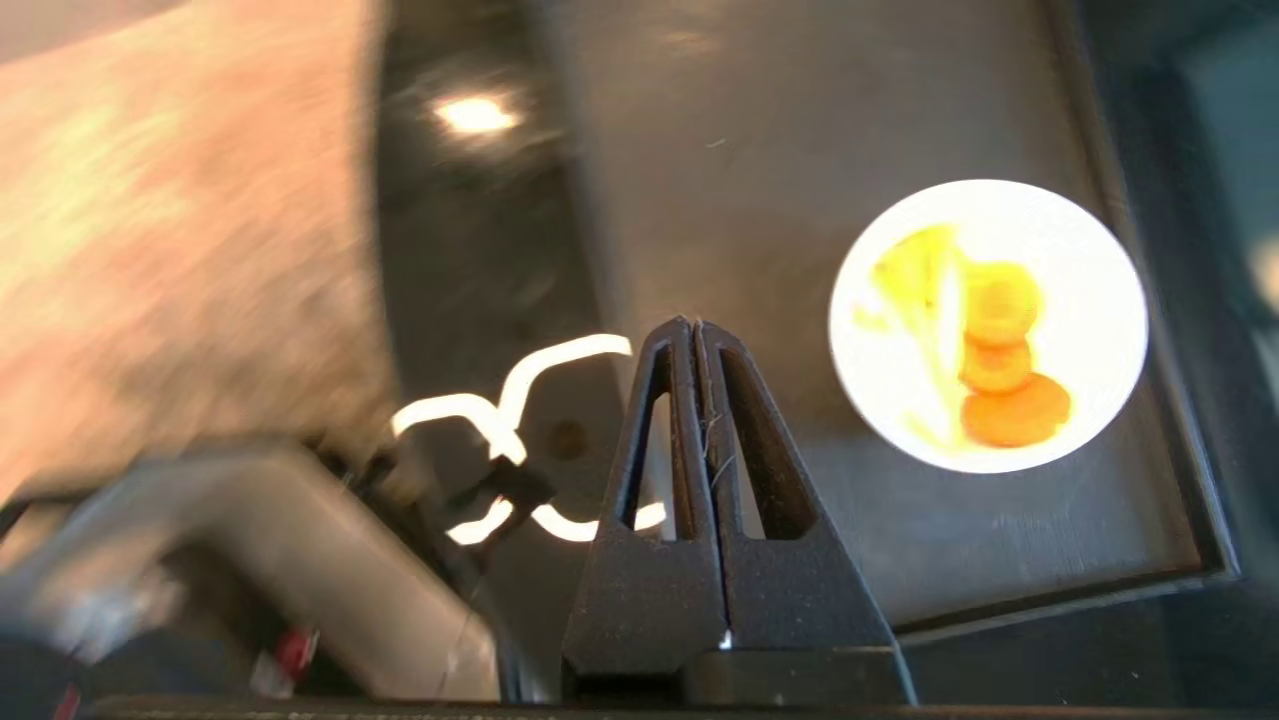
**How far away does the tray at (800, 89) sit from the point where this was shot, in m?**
Close to 0.318 m.

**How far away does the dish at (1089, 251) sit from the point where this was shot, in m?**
Close to 0.265 m.

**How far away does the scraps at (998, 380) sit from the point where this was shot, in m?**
Close to 0.287 m.

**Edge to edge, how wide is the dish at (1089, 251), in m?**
Probably around 0.127 m.

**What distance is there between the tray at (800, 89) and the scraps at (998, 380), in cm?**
Straight line: 16.7 cm.

